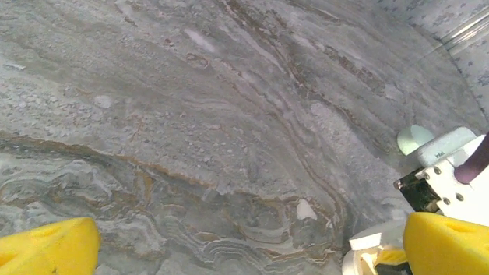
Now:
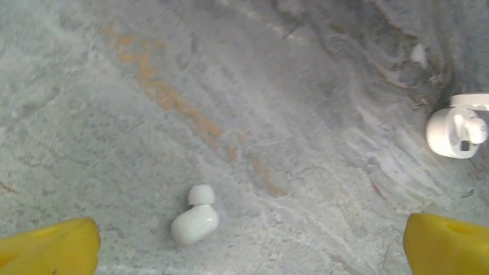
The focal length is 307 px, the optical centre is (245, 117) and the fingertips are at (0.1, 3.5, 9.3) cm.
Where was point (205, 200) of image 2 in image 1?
out of view
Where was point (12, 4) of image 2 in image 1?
out of view
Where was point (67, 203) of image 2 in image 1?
out of view
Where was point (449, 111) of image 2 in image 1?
[354, 254]
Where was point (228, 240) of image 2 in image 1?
out of view
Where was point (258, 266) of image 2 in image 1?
out of view
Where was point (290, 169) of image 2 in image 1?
out of view
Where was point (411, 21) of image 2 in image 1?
[284, 185]
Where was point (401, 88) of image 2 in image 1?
[299, 253]
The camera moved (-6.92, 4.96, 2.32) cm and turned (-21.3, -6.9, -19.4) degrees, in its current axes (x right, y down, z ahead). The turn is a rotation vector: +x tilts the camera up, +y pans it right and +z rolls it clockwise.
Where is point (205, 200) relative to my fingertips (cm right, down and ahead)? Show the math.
In image 1: out of view, so can't triangulate
Depth ≈ 14.0 cm
Right of the camera = (x - centre x) * depth / focal length = (205 - 245) * 14.0 / 307 = -1.8 cm
Down from the camera = (y - centre y) * depth / focal length = (200 - 117) * 14.0 / 307 = 3.8 cm
From the fingertips = (right, down, depth) - fingertips = (-1.8, 3.8, 14.0) - (0.1, 3.5, 9.3) = (-1.9, 0.3, 4.7) cm
Between the fingers? no
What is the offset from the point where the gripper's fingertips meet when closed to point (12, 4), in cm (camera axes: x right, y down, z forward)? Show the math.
In image 1: out of view, so can't triangulate
Depth ≈ 11.0 cm
Right of the camera ≈ -8.5 cm
Down from the camera ≈ -4.1 cm
From the fingertips = (right, down, depth) - fingertips = (-8.5, -4.1, 11.0) - (0.1, 3.5, 9.3) = (-8.6, -7.6, 1.7) cm
Between the fingers? no
